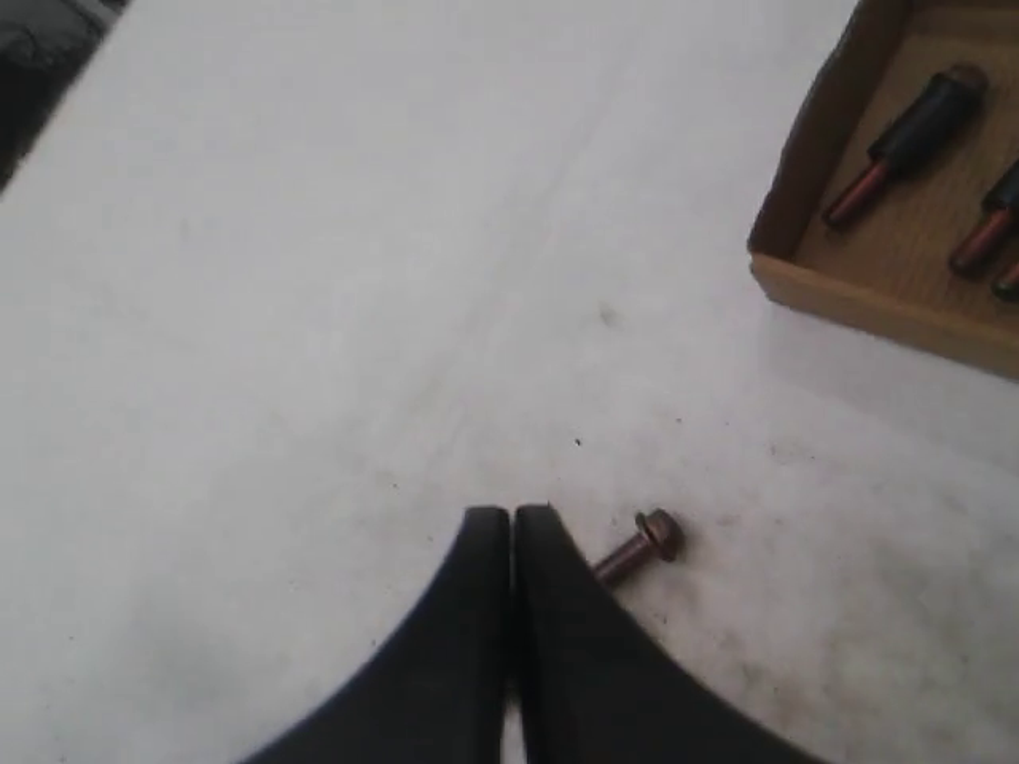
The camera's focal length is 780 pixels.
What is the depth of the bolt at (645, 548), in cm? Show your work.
Physical size ~ 3.5 cm
Edge pixels: (617, 585), (671, 516)
Apparent size = sqrt((671 - 617)**2 + (585 - 516)**2) = 88 px
Distance = focal length * physical size / apparent size = 780 * 3.5 / 88 = 31.0 cm
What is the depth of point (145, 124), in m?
0.528
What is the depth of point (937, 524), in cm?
26.2
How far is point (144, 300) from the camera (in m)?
0.468
